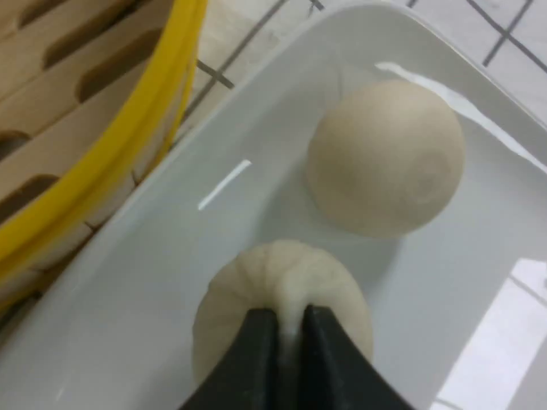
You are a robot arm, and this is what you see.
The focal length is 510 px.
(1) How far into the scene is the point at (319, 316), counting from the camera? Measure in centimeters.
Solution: I'd say 10.8 cm.
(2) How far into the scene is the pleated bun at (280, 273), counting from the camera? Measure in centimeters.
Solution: I'd say 11.5 cm.
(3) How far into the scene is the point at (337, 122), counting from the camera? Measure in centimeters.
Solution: I'd say 16.4 cm.
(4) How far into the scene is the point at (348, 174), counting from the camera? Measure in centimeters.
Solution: I'd say 15.5 cm.
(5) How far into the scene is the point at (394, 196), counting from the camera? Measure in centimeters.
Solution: I'd say 15.0 cm.
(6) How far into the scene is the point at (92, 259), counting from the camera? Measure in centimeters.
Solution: I'd say 16.0 cm.
